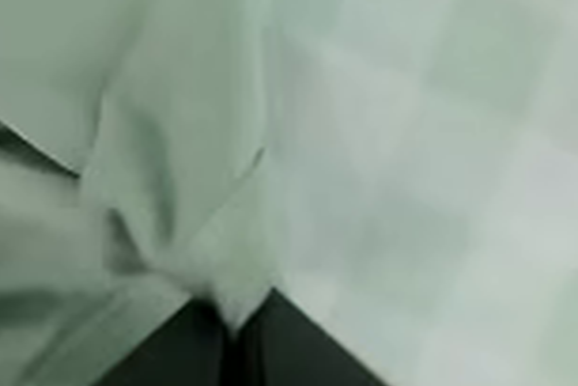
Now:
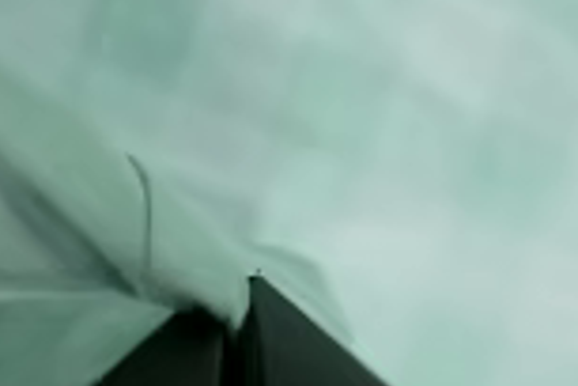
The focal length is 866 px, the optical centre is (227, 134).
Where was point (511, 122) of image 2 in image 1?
out of view
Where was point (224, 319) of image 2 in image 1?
on the gripper
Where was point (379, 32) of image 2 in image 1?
out of view
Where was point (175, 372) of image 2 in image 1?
on the gripper
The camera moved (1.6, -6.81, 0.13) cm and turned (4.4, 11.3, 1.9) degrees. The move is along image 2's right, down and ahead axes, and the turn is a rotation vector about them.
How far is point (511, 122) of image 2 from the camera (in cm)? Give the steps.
Same point in image 1: out of view, so can't triangulate
Estimated depth ≈ 35.2 cm
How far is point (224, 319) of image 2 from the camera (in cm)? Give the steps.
Same point in image 1: it moves with the camera, so can't triangulate
Estimated depth ≈ 17.3 cm
